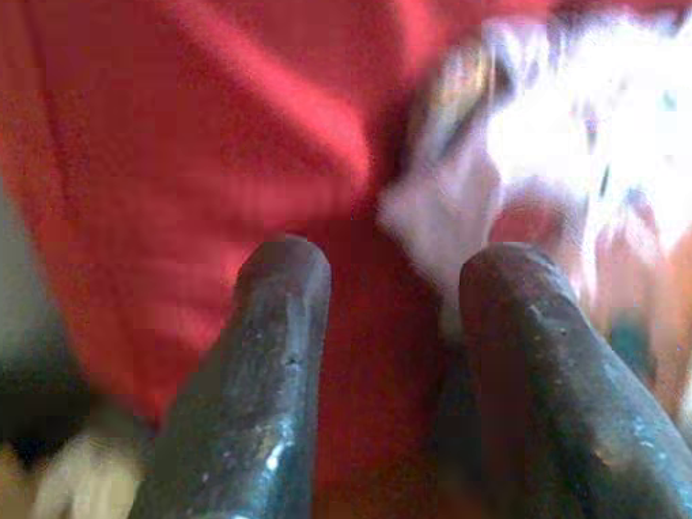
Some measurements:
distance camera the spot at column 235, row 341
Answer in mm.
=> Roughly 68 mm from the viewpoint.
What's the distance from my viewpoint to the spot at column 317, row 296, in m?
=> It's 0.084 m away.
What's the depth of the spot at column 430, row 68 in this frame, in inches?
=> It's roughly 12.5 in from the lens.
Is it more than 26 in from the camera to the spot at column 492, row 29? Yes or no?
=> No.
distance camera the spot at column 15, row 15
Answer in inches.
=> Somewhere near 9.1 in.
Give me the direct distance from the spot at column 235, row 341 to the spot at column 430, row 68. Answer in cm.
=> About 28.5 cm, straight-line.
